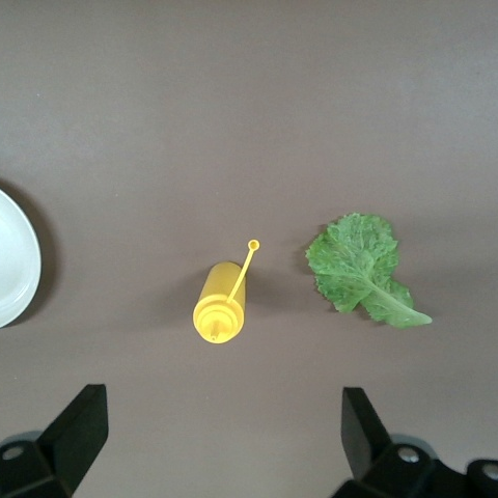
Pretend the robot grabs the green lettuce leaf and brings it to the yellow squeeze bottle. Does the gripper carry it left or right in the frame?
=> left
Would the gripper fingertips undershoot the green lettuce leaf given a forward move of 70 cm? Answer yes or no.
=> No.
Gripper should close in on the green lettuce leaf. Down or up in the image?
=> up
Say the robot moves its gripper 34 cm forward in the direction it's pointing. Would the fingertips end up short of where they'd be level with the yellow squeeze bottle? Answer yes or no.
=> No.
